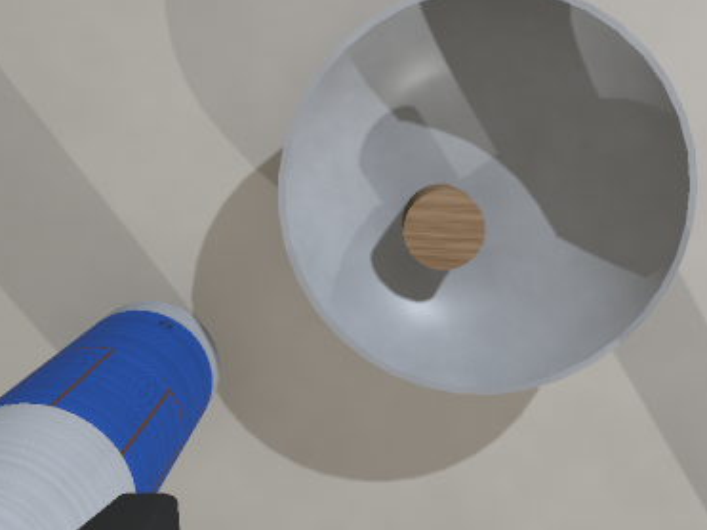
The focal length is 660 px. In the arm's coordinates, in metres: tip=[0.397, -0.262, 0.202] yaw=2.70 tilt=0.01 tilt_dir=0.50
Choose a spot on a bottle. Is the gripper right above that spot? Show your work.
Bottle: pixel (20, 487)
Going straight down, the gripper lands at: (407, 221)
Error right in the image ≈ -0.111 m
Error up in the image ≈ -0.053 m
Image right, in the arm's axes = (cos(yaw), sin(yaw)) = (cos(2.70), sin(2.70)) = (-0.904, 0.427)
Image up, in the arm's axes = (-sin(yaw), cos(yaw)) = (-0.427, -0.904)
Move = error right × image right + error up × image up = -0.111 × (-0.904, 0.427) + (-0.053) × (-0.427, -0.904) = (0.123, 0.001) m
New position = tip + move = (0.397, -0.262) + (0.123, 0.001) = (0.520, -0.261) m
Distance to move = √(0.123² + 0.001²) = 0.123 m
Lined up (within 0.02 m)? 0.123 ≥ 0.02, so no
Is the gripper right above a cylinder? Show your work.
Cylinder: pixel (443, 227)
Going straight down, the gripper lands at: (407, 221)
Error right in the image ≈ 0.015 m
Error up in the image ≈ -0.004 m
Image right, in the arm's axes = (cos(yaw), sin(yaw)) = (cos(2.70), sin(2.70)) = (-0.904, 0.427)
Image up, in the arm's axes = (-sin(yaw), cos(yaw)) = (-0.427, -0.904)
Move = error right × image right + error up × image up = 0.015 × (-0.904, 0.427) + (-0.004) × (-0.427, -0.904) = (-0.012, 0.010) m
New position = tip + move = (0.397, -0.262) + (-0.012, 0.010) = (0.385, -0.252) m
Distance to move = √((-0.012)² + 0.010²) = 0.016 m
Lined up (within 0.02 m)? 0.016 < 0.02, so yes
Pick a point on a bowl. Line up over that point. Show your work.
Bowl: pixel (525, 151)
Going straight down, the gripper lands at: (407, 221)
Error right in the image ≈ 0.054 m
Error up in the image ≈ 0.028 m
Image right, in the arm's axes = (cos(yaw), sin(yaw)) = (cos(2.70), sin(2.70)) = (-0.904, 0.427)
Image up, in the arm's axes = (-sin(yaw), cos(yaw)) = (-0.427, -0.904)
Move = error right × image right + error up × image up = 0.054 × (-0.904, 0.427) + 0.028 × (-0.427, -0.904) = (-0.061, -0.002) m
New position = tip + move = (0.397, -0.262) + (-0.061, -0.002) = (0.336, -0.264) m
Distance to move = √((-0.061)² + (-0.002)²) = 0.061 m
Already lined up (within 0.02 m)? 0.061 ≥ 0.02, so no
